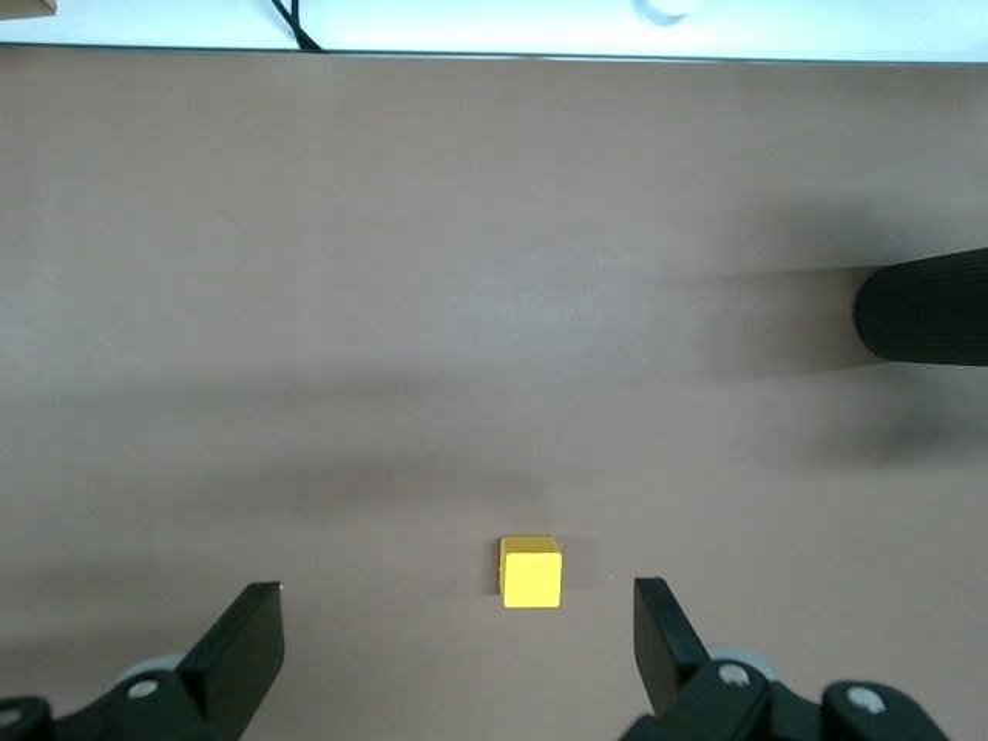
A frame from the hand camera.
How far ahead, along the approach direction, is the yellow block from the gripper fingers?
34.3 cm
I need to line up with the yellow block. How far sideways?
right 4.2 cm
